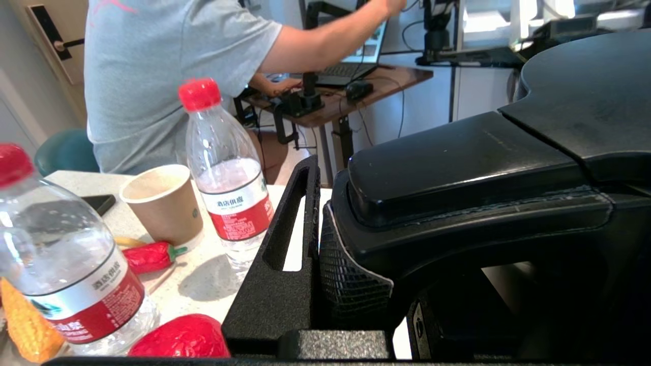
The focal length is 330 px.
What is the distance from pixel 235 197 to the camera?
30.7 cm

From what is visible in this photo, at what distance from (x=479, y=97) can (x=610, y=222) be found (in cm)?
154.2

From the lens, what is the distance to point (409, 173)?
76 mm

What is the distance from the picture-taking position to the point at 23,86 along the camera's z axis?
1.46 m

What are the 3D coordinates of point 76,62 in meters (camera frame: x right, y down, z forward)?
(-1.286, -0.647, 1.677)

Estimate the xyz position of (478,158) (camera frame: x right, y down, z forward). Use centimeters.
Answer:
(3.4, -0.7, 7.3)

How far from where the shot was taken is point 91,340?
0.25m

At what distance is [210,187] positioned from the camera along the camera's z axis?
0.30m

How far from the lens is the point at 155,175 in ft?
1.37

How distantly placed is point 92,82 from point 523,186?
2.795 feet

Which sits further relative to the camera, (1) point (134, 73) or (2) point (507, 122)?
(1) point (134, 73)

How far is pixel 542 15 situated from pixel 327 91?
0.72 meters

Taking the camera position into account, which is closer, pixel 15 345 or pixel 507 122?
pixel 507 122

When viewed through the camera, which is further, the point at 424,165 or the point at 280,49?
the point at 280,49

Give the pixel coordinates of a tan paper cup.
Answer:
(163, 203)

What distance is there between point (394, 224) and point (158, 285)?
0.38 m

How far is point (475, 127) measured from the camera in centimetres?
8.5

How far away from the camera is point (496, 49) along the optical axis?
106.7 centimetres

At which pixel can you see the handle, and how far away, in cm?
(60,46), 159.6 cm
